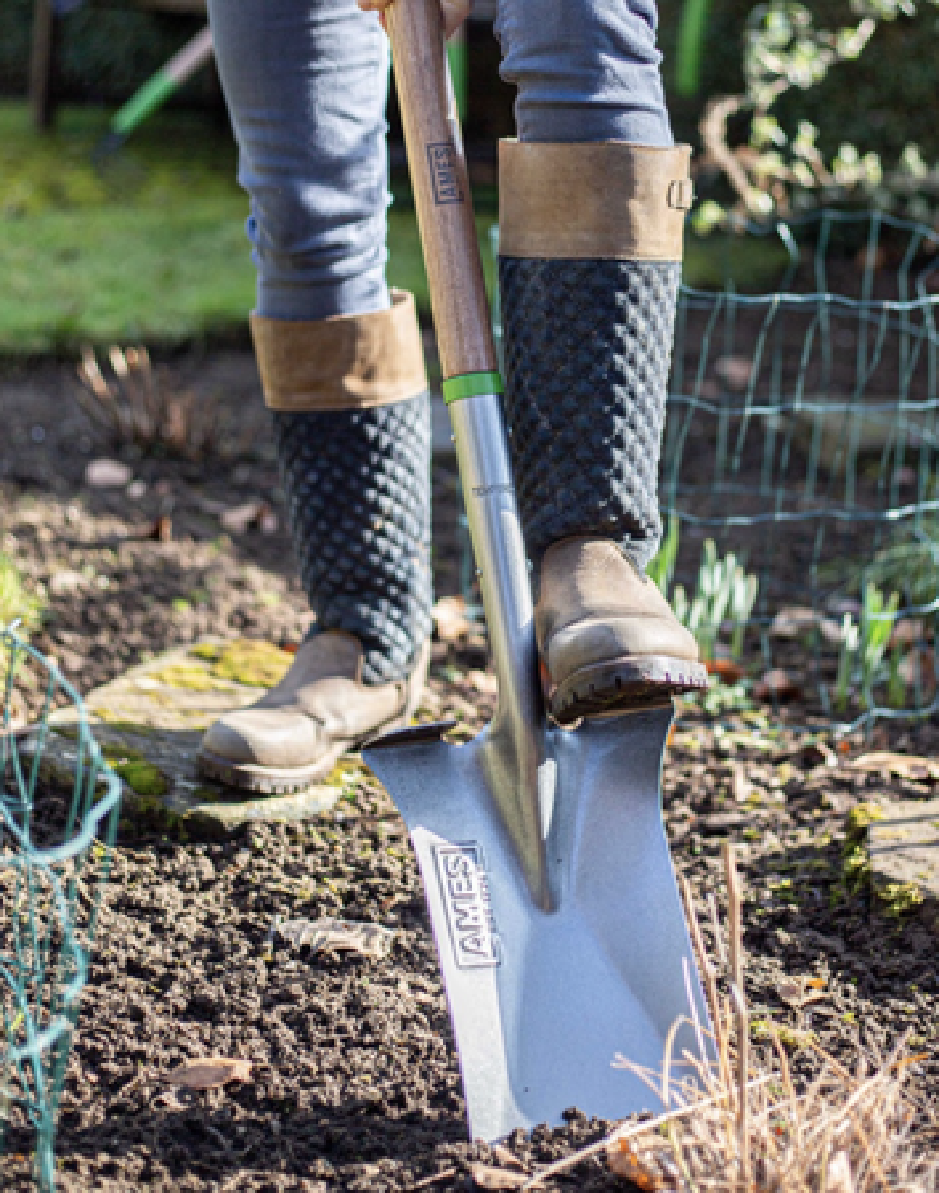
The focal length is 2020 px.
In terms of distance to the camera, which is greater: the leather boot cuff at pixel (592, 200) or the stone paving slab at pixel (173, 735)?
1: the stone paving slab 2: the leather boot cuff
1
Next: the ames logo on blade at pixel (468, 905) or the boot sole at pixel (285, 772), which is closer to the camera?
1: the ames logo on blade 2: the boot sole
1
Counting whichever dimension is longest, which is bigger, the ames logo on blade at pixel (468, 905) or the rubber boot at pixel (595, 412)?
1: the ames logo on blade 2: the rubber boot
2
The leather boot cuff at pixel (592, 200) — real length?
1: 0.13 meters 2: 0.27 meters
1
